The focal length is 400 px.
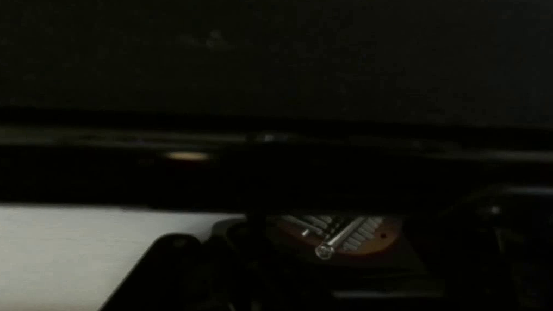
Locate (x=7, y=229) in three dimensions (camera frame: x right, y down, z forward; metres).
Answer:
(-0.135, 0.037, 0.196)

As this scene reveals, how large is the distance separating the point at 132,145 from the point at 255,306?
5.3 centimetres

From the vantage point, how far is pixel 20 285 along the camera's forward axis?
0.22m

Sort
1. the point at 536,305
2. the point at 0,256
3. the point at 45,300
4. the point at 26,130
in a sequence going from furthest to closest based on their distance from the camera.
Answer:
the point at 45,300
the point at 0,256
the point at 536,305
the point at 26,130

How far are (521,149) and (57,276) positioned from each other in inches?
8.99

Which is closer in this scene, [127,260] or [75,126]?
[75,126]

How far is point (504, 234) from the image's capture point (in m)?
0.09

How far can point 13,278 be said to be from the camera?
0.714ft

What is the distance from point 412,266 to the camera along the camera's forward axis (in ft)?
0.67

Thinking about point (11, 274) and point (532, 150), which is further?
point (11, 274)

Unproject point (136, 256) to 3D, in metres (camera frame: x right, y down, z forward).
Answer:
(-0.075, 0.054, 0.212)

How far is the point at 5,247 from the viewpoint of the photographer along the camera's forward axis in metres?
0.20

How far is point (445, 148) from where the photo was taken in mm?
86

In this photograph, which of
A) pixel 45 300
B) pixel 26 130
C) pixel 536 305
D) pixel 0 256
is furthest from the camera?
pixel 45 300

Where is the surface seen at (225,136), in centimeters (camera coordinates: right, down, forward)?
(-1.1, -0.4, 8.3)

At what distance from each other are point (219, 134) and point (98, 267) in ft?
0.56

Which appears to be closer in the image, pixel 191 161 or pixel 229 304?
pixel 191 161

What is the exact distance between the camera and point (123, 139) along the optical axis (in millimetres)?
82

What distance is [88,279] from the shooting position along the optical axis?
221 millimetres

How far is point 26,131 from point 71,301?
19.0 centimetres

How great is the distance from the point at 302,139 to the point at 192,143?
0.02 m

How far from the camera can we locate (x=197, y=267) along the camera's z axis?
0.11m

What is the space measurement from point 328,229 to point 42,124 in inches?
4.82
